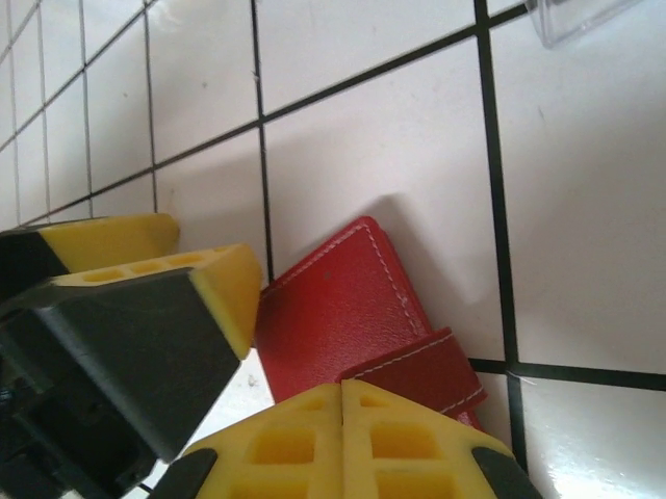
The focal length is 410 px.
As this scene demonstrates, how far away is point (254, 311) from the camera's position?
0.142 metres

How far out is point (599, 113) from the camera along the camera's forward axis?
0.334 ft

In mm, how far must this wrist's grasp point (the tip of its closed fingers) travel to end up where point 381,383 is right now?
11

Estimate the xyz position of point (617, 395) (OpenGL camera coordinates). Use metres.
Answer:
(0.071, -0.035, -0.101)

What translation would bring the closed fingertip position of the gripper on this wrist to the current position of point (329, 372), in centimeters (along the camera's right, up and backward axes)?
(-0.3, -0.6, -4.5)

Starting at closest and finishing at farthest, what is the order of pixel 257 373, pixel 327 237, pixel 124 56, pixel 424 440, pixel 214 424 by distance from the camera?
pixel 424 440, pixel 327 237, pixel 257 373, pixel 214 424, pixel 124 56

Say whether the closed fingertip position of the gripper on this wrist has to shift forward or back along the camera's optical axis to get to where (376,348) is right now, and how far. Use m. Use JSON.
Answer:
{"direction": "forward", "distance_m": 0.033}

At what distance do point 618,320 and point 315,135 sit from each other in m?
0.118

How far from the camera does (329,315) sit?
0.451 feet

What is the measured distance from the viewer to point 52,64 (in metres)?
0.362

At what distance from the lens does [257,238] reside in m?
0.187

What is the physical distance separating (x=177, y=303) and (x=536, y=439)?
10.7 cm

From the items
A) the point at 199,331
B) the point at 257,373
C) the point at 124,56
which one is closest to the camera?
the point at 199,331

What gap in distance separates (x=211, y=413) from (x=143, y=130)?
17.5 cm

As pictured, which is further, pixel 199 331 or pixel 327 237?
pixel 327 237

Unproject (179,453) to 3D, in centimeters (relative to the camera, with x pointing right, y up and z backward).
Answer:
(-4.6, -6.0, -12.1)

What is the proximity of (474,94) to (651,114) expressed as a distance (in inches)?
1.77

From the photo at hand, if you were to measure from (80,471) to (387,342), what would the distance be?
91 millimetres

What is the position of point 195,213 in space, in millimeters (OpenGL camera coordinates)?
(-74, 22, -220)

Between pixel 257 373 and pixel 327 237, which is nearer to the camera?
pixel 327 237

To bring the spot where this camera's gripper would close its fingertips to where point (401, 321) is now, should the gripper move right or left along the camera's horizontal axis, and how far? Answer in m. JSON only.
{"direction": "right", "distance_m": 0.018}

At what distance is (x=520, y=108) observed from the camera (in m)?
0.114

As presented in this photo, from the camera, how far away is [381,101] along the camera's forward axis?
143mm

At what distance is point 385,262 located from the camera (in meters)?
0.125

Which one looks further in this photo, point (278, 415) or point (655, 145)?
point (655, 145)

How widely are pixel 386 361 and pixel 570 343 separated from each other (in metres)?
0.050

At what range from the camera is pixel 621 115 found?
0.099 m
